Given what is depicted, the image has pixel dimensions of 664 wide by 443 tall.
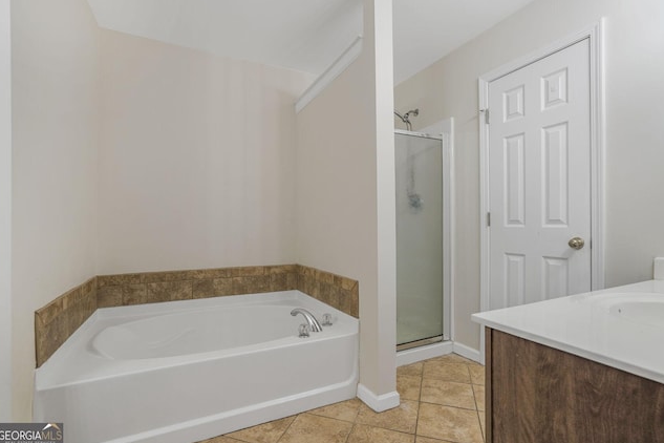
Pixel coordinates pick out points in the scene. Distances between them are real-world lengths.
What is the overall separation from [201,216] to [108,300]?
851 mm

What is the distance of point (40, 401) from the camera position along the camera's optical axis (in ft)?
4.18

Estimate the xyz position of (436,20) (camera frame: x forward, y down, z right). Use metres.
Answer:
(2.14, -1.35, 0.70)

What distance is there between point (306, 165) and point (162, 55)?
53.2 inches

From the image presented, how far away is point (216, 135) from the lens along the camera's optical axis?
8.49 ft

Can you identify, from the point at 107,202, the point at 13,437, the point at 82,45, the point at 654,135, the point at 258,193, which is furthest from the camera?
the point at 258,193

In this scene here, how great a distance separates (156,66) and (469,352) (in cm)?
318

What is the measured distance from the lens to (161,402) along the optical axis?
1478mm

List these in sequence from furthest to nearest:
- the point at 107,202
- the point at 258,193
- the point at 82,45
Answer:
1. the point at 258,193
2. the point at 107,202
3. the point at 82,45

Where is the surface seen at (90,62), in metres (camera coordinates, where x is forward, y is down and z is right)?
(2.06, -1.02, -1.55)

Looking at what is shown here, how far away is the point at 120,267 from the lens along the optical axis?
2.30 m

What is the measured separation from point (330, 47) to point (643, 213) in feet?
7.24

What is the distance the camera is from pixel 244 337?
2.48 metres

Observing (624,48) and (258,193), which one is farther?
(258,193)

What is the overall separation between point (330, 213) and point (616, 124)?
1650mm

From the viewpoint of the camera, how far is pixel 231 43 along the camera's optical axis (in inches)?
95.5

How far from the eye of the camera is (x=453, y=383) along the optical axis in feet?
6.72

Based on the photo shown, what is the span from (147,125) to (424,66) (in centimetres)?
228

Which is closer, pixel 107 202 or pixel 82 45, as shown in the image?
pixel 82 45

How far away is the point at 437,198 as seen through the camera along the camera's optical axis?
2582 millimetres

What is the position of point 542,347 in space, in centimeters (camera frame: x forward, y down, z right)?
(73, 29, 48)

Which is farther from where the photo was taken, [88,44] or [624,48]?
[88,44]

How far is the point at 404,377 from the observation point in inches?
84.9
